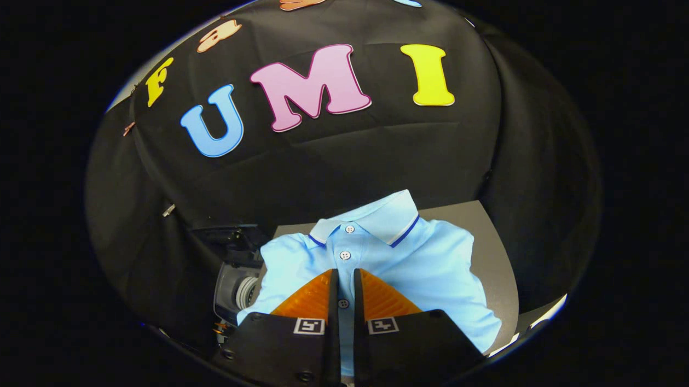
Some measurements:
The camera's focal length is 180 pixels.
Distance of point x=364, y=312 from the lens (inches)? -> 3.0 inches
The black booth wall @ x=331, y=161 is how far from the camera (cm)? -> 64.8 centimetres
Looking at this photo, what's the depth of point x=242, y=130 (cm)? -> 55.9 centimetres
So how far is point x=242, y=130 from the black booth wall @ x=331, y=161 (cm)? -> 37.8 centimetres
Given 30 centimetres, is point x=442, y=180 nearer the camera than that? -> nope
